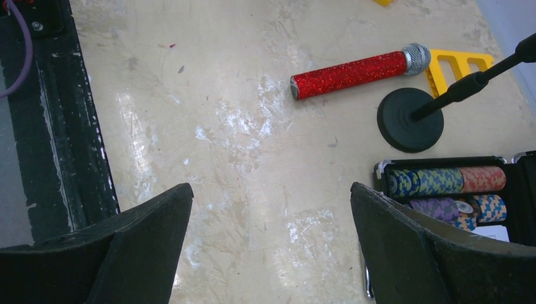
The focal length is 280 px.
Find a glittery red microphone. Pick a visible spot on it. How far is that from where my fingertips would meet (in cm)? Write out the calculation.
Where the fingertips would meet: pixel (269, 204), depth: about 14.8 cm
Glittery red microphone: pixel (406, 61), depth: about 43.1 cm
Ahead = object depth - fingertip depth = 43.1 - 14.8 = 28.3 cm
Right of the fingertips: about 21.3 cm
Down from the fingertips: about -17.5 cm
Straight-line distance = sqrt(ahead^2 + right^2 + down^2) = sqrt(28.3^2 + 21.3^2 + (-17.5)^2) = 39.5 cm
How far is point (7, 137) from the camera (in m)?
0.389
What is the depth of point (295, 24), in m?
0.473
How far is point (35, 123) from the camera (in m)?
0.396
